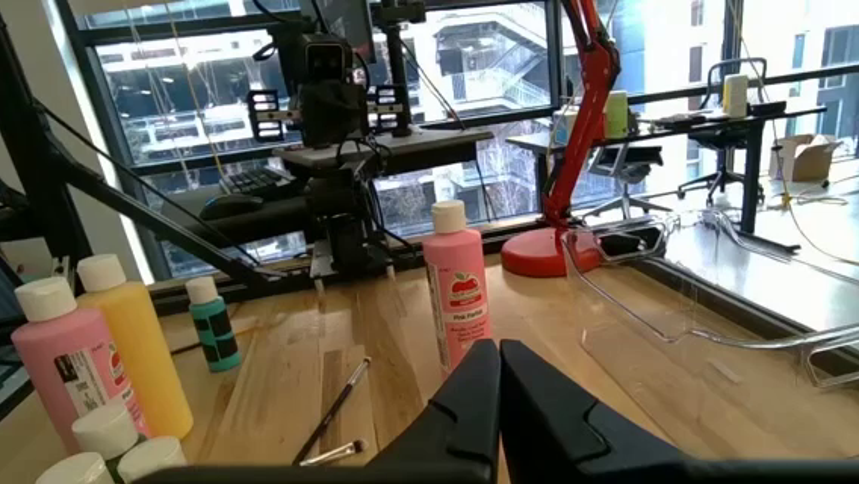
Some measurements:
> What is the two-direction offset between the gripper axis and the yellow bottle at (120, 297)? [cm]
left by 26.6 / down by 9.1
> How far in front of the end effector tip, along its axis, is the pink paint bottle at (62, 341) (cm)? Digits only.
18.4
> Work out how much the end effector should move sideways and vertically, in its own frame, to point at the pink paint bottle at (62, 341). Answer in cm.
left by 26.8 / down by 9.7
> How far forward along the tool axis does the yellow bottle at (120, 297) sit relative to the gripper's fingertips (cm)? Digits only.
24.2
